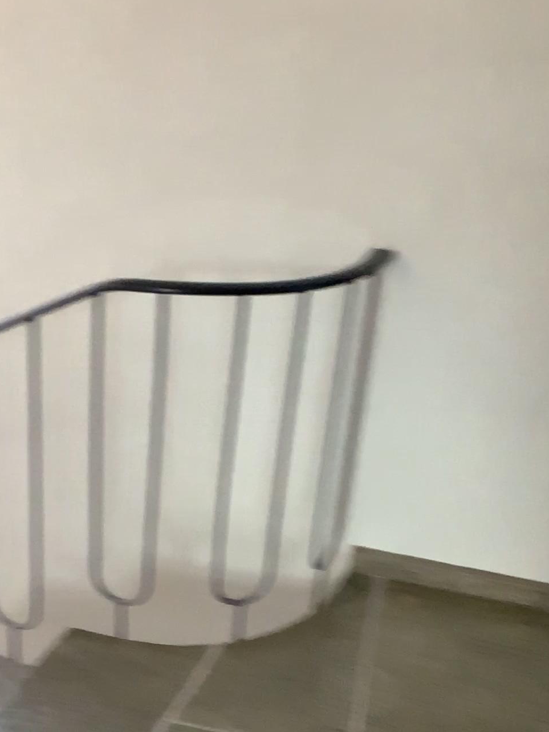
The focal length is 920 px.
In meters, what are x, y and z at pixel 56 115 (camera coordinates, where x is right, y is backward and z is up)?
(-0.53, -2.27, 0.61)

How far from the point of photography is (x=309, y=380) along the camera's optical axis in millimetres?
2387

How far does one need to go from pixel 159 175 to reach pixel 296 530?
1029 mm

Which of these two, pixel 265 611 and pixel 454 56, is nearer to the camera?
pixel 454 56

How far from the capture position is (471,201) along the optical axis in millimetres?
2148

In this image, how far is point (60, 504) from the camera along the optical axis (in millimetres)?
2705

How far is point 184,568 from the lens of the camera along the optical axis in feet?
8.82

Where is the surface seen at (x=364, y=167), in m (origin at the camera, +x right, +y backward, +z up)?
(0.21, -2.17, 0.46)

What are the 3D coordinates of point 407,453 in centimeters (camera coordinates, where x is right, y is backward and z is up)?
(35, -242, -23)

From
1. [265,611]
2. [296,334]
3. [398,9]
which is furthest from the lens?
[265,611]

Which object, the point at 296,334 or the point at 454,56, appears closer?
the point at 454,56

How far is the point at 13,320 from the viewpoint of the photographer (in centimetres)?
207

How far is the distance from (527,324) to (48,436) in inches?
52.6

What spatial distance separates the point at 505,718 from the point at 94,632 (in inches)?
42.1

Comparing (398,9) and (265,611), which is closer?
(398,9)

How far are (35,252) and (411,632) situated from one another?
4.57 feet

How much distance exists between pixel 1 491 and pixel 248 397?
0.84m

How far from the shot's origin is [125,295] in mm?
2213

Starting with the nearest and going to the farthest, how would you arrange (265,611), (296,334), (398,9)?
1. (398,9)
2. (296,334)
3. (265,611)

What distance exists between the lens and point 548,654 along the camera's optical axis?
2276mm

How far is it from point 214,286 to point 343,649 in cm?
96

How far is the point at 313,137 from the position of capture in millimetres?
2165

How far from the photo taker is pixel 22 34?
222 centimetres
